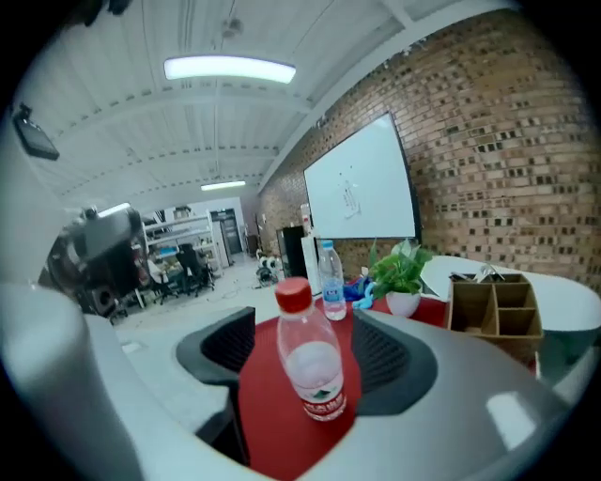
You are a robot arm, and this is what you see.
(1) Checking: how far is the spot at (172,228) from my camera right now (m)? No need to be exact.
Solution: 4.2 metres
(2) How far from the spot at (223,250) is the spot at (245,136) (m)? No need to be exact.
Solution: 3.9 metres
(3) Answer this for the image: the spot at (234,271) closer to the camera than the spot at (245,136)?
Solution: No
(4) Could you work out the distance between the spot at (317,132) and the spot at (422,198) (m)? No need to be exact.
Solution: 1.7 metres
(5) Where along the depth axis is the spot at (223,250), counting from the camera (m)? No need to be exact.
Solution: 4.8 metres
